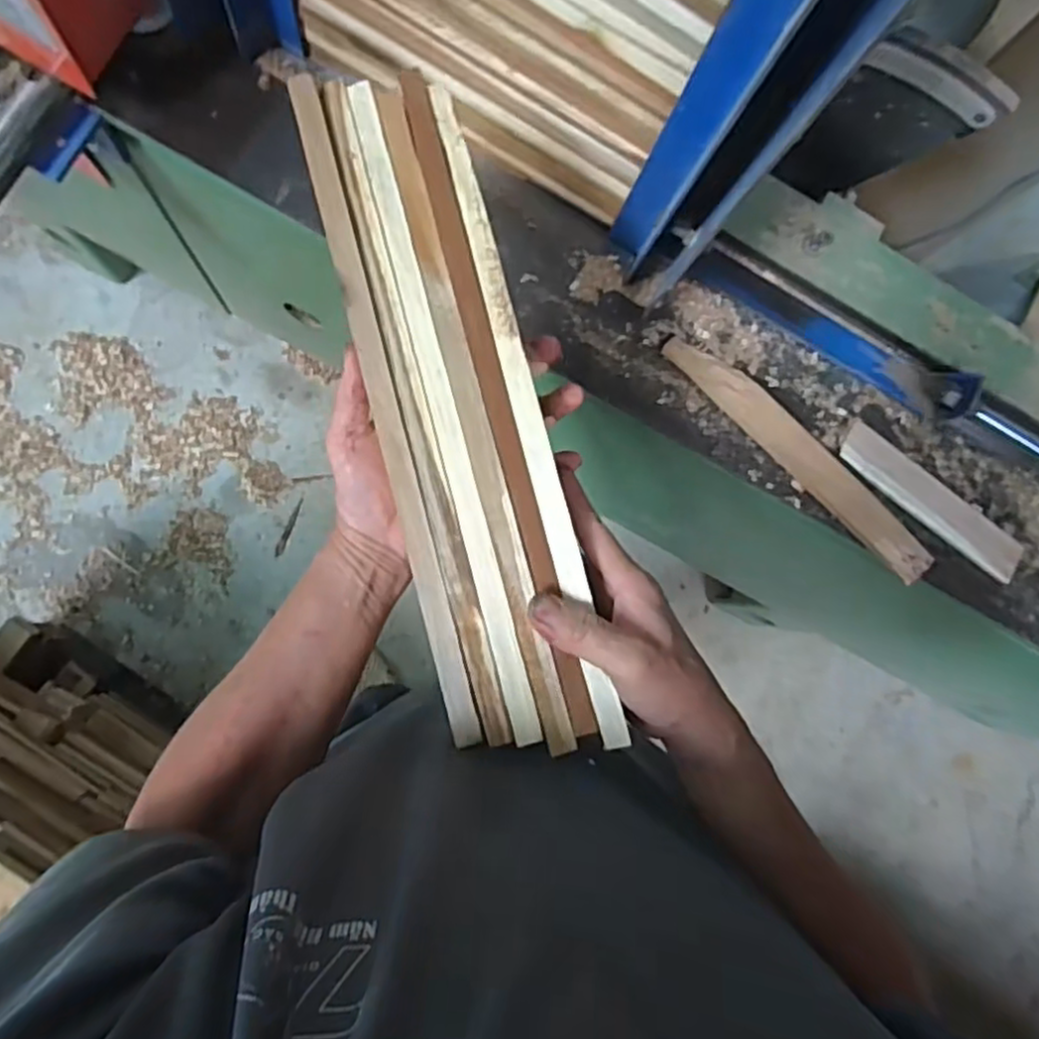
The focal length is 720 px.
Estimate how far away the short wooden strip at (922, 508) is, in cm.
73.0
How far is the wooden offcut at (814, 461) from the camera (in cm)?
71.6
